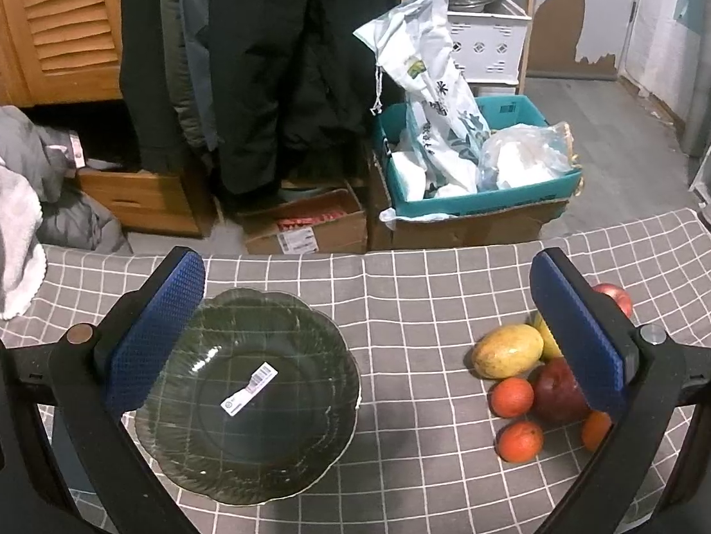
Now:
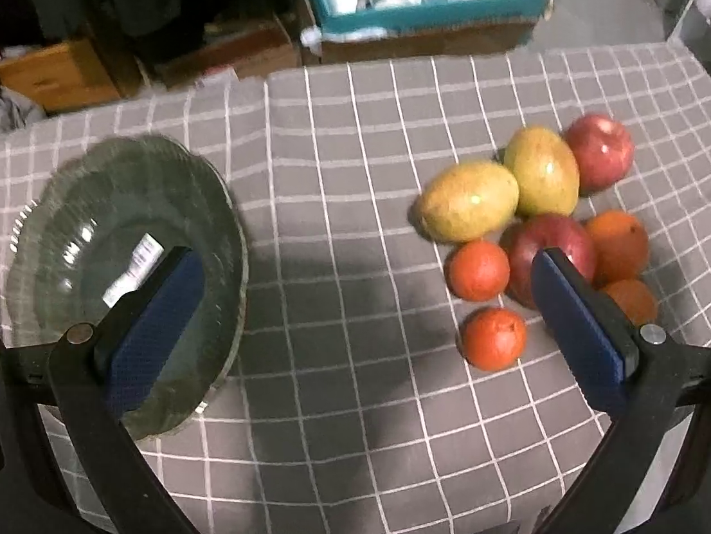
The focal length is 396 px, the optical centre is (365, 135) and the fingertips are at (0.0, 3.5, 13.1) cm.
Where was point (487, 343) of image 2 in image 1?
[514, 443]
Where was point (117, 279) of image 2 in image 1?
[236, 392]
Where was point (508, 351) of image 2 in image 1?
[529, 448]
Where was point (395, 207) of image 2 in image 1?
[454, 354]
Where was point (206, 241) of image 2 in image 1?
[316, 371]
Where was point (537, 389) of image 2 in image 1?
[549, 478]
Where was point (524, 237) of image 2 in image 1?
[545, 374]
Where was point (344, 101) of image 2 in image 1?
[420, 277]
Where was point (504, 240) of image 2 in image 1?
[531, 377]
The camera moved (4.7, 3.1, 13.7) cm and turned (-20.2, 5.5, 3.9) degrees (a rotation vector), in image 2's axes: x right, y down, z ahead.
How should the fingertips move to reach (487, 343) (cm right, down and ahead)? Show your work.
Match in image 1: (514, 443)
Lens distortion: too large to triangulate
Estimated depth ~ 22.3 cm
Right of the camera ~ 7.9 cm
Down from the camera ~ 13.6 cm
From the fingertips = (right, down, depth) - fingertips = (7.9, 13.6, 22.3) - (0.0, 3.5, 13.1) = (7.9, 10.1, 9.2) cm
Is that point where the fingertips would close? no
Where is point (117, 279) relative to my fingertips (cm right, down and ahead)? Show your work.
Match in image 1: (236, 392)
Lens distortion: too large to triangulate
Estimated depth ~ 27.1 cm
Right of the camera ~ -21.0 cm
Down from the camera ~ 12.2 cm
From the fingertips = (right, down, depth) - fingertips = (-21.0, 12.2, 27.1) - (0.0, 3.5, 13.1) = (-21.0, 8.7, 14.0) cm
Is that point where the fingertips would close? no
